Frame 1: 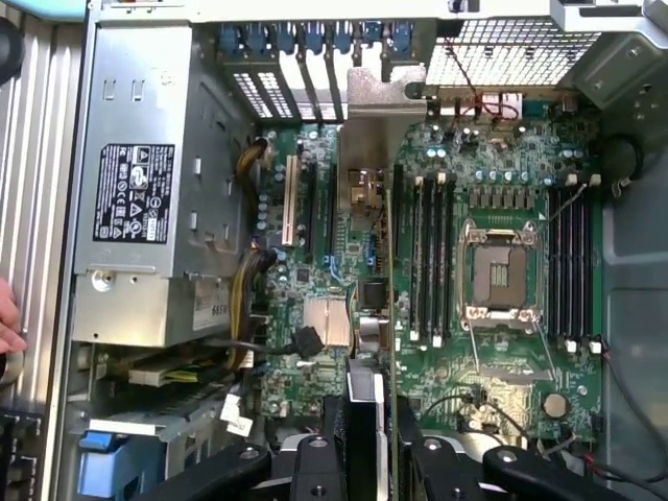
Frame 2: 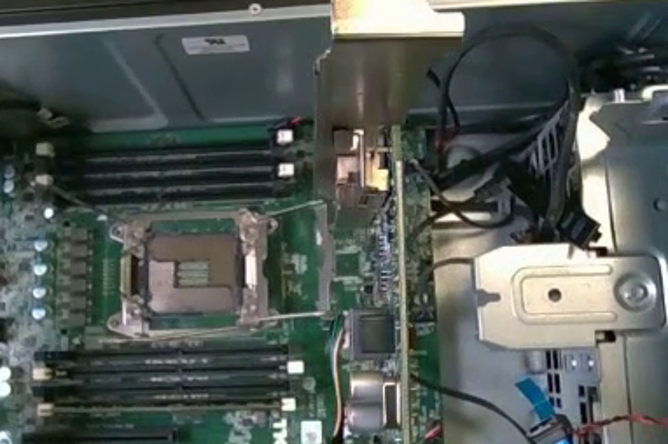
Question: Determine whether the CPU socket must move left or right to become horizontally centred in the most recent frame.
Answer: Right.

